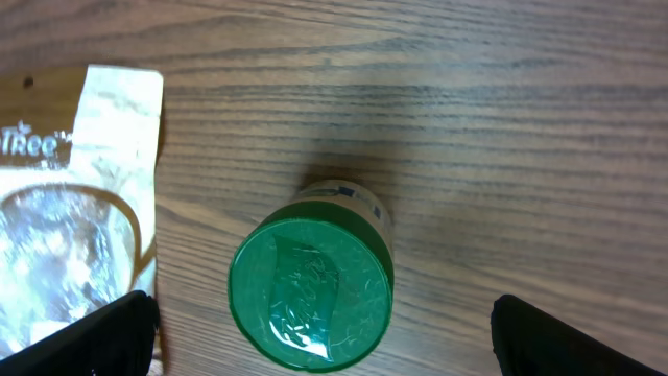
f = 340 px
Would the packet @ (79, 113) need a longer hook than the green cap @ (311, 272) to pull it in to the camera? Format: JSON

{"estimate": "yes"}

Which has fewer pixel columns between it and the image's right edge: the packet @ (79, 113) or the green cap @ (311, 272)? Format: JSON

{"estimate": "the green cap"}

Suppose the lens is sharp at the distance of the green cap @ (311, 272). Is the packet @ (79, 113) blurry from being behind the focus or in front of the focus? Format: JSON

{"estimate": "behind the focus"}

